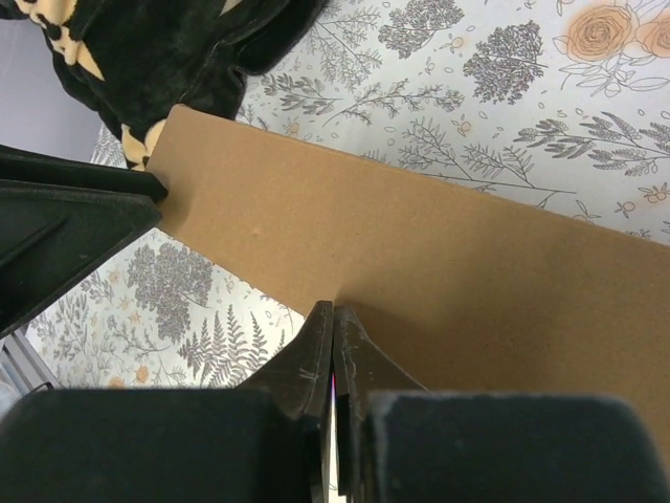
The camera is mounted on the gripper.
Question: Find the distance between the point at 349,342 and the camera. (in cm) A rough figure will do.
Answer: 10 cm

Question: How far are the point at 539,365 and the point at 336,212 from each other? (in cm) A rough figure will do.
Answer: 8 cm

Question: Work out how far the point at 171,286 is from the point at 349,342. (in cm) A rough figure will do.
Answer: 44 cm

Question: Find the distance between the point at 101,131 and the camera. (in cm) A rough figure will do.
Answer: 66 cm

Question: Which one is deeper in the image, the point at 409,138 or the point at 508,467?
Answer: The point at 409,138

